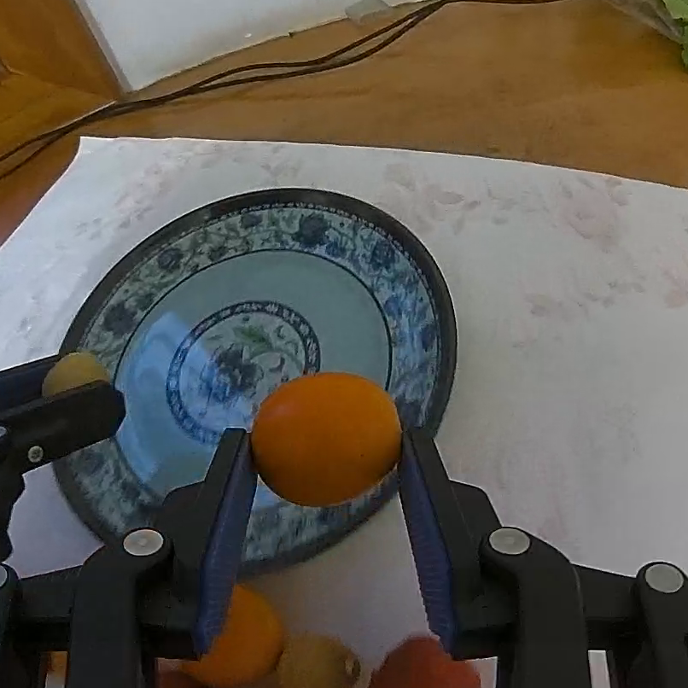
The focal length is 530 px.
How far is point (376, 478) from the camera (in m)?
0.115
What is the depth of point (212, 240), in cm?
25.5
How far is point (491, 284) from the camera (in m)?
0.213
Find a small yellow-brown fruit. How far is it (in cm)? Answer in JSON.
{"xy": [317, 673], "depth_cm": 12.6}
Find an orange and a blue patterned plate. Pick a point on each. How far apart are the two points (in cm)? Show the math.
Orange: at (326, 434), depth ≈ 11.1 cm
Blue patterned plate: at (259, 291), depth ≈ 23.5 cm
Difference in the image plane ≈ 4.6 cm
Depth difference = 23.5 - 11.1 = 12.4 cm
Total distance = √(difference in the image plane² + depth difference²) = √(4.6² + 12.4²) = 13.2 cm
